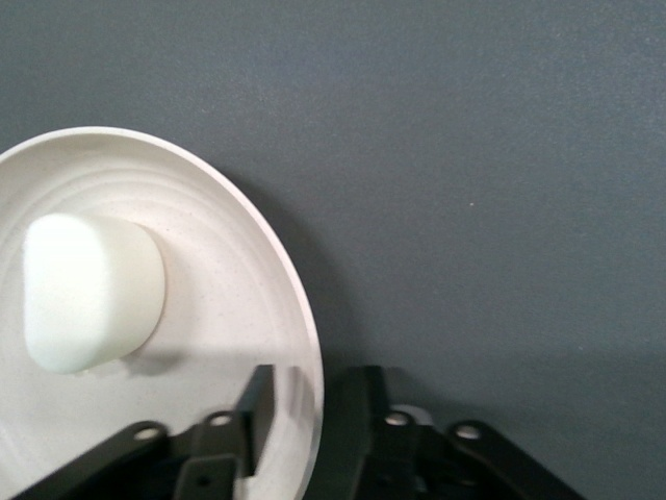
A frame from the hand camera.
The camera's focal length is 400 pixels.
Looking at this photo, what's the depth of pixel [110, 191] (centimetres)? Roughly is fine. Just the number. 18
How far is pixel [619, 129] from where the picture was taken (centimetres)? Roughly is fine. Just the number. 15
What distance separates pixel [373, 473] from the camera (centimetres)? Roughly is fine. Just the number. 9
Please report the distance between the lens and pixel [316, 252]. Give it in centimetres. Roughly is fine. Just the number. 17
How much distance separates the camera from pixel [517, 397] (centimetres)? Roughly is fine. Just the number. 16
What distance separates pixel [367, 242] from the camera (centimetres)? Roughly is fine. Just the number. 17
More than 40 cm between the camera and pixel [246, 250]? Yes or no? No
